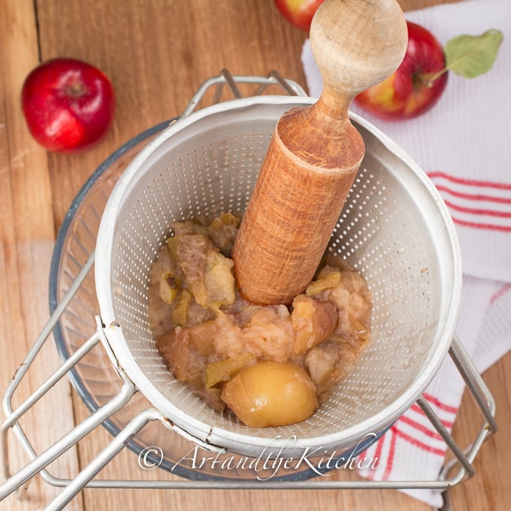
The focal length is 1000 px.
I'd like the distance from the camera to the strainer rim. Tell me briefly.
Answer: Around 482 mm.
What is the Euclidean distance between the green leaf seen at x=473, y=53 and the red apple seen at x=409, y=80? Tell me briefly.
Answer: approx 50 mm
Width of the green leaf please. Tell me briefly.
Answer: Looks like 30 mm.
Determine the physical width of the strainer rim. Tell me briefly.
Answer: Close to 180 mm.
Length of the green leaf? Tell me briefly.
Answer: 45 mm or so.
What's the span of the red apple seen at x=409, y=80 along its longest direction? Tell me briefly.
Answer: 68 mm, roughly.
